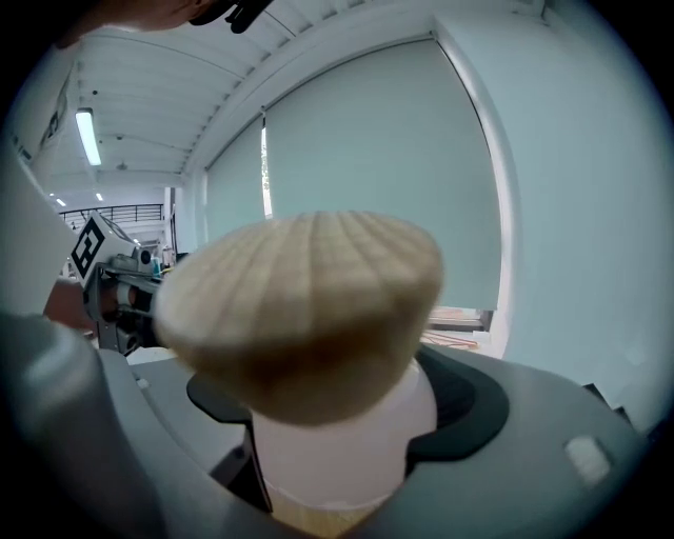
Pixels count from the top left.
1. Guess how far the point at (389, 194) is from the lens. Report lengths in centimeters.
I'd estimate 84.6 centimeters.
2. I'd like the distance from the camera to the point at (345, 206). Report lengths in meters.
Roughly 0.998 meters from the viewpoint.
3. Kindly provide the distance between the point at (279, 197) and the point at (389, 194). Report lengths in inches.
Straight line: 37.4 inches.
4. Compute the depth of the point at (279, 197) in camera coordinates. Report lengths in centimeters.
Around 129.7 centimeters.
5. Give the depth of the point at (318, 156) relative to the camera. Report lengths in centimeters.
Approximately 103.1 centimeters.
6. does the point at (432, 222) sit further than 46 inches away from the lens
No.
